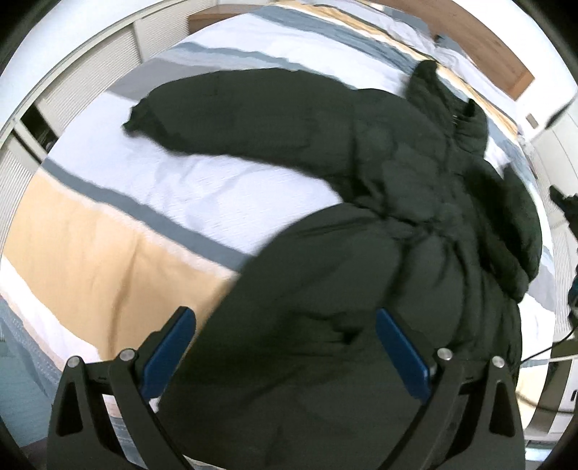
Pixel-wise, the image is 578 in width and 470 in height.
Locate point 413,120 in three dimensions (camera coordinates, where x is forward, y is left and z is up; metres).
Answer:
(0.325, -0.243, 0.233)

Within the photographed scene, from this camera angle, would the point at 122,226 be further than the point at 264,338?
Yes

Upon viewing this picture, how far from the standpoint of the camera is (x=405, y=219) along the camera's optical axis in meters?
0.233

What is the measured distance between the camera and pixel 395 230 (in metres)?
0.227

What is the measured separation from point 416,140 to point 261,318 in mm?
383

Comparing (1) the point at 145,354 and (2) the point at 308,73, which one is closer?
(1) the point at 145,354

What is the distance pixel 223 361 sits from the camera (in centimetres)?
15.4

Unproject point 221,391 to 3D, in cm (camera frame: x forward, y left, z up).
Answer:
(14.4, 5.2, -11.9)

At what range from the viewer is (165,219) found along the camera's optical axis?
0.234m

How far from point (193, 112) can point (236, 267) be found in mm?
213

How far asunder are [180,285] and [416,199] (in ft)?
0.958

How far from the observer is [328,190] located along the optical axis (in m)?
0.278

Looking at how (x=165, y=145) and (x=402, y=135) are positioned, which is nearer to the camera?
(x=165, y=145)

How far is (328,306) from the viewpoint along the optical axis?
0.177m

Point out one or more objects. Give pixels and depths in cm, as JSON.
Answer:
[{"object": "striped duvet", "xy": [108, 231], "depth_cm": 21.3}, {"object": "puffy dark green padded jacket", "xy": [379, 202], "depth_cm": 23.3}]

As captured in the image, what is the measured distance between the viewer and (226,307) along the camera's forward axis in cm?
17.4

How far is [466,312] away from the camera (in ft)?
0.628

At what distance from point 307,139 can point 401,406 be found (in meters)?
0.322
